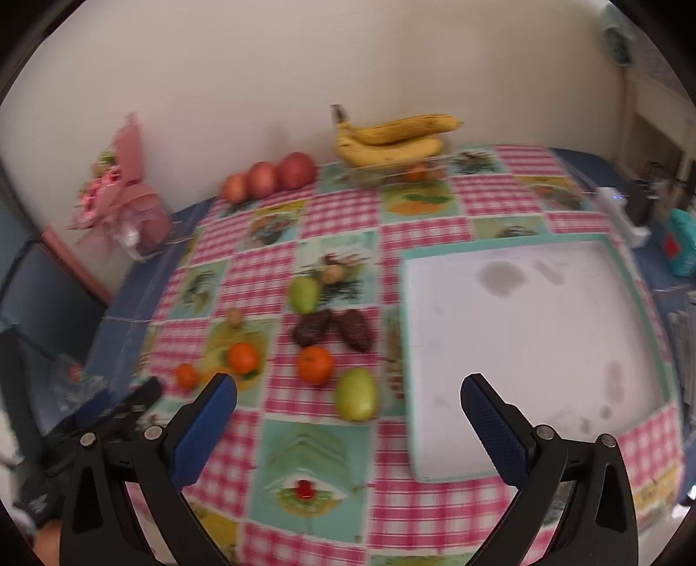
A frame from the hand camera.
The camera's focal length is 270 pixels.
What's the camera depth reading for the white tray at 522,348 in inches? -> 8.5
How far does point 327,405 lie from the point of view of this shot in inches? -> 9.7
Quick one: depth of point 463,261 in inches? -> 11.4
